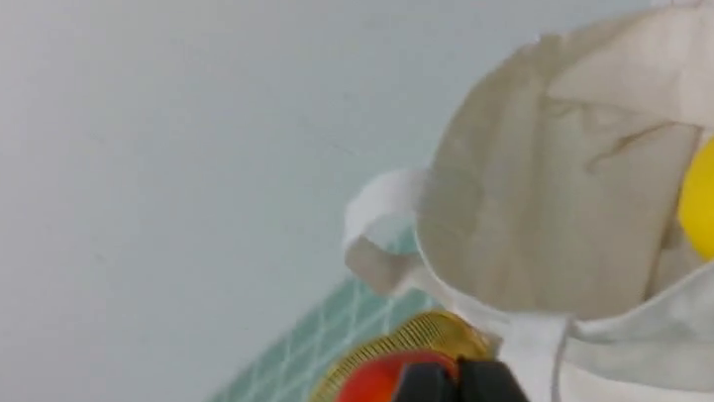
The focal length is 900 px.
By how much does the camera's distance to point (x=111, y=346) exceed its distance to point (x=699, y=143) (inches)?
17.2 in.
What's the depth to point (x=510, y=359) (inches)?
12.4 in.
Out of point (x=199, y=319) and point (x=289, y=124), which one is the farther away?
Point (x=199, y=319).
